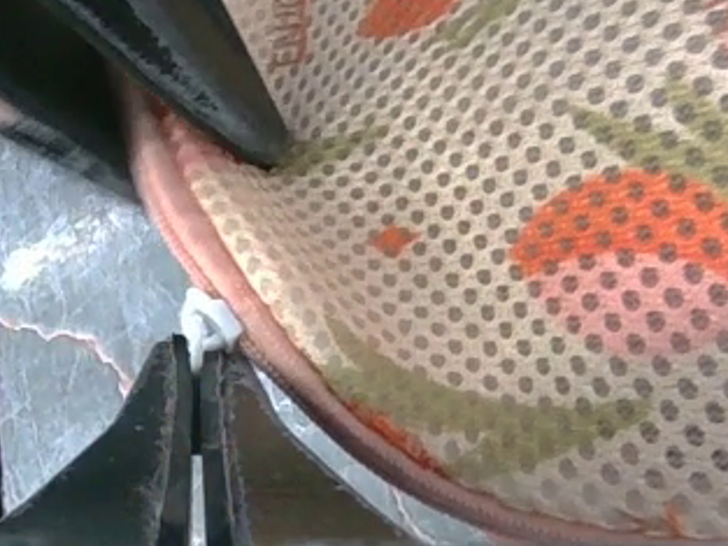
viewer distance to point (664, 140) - 5 in.
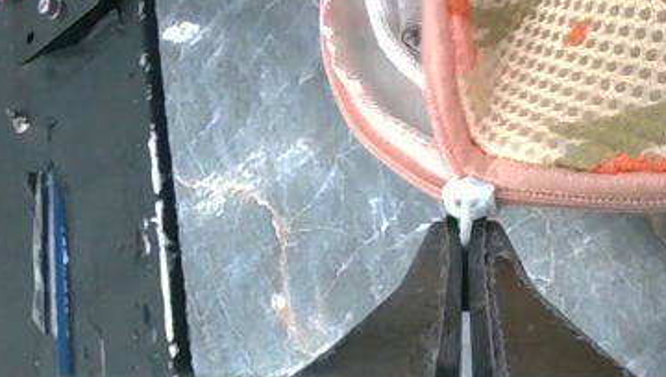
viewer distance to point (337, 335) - 10 in.
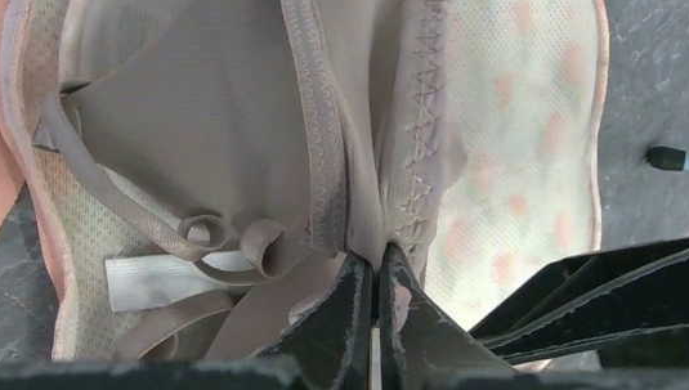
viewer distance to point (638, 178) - 18 in.
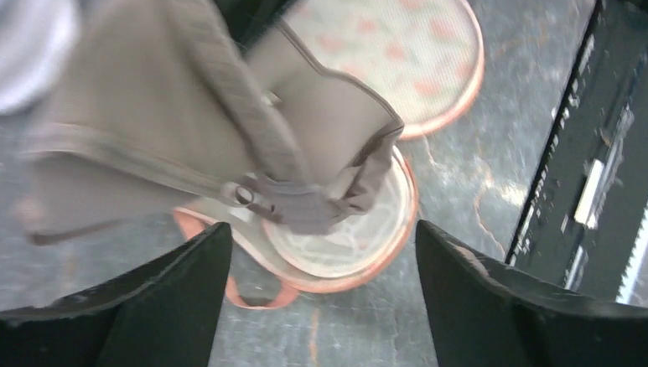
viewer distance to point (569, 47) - 16 in.
